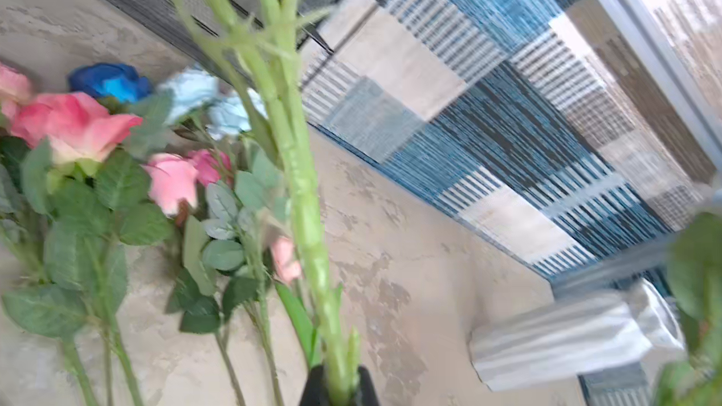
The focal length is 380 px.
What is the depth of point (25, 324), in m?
0.248
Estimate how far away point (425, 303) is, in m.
0.554
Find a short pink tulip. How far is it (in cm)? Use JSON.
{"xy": [174, 175], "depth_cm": 34.1}
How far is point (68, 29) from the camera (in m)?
0.399
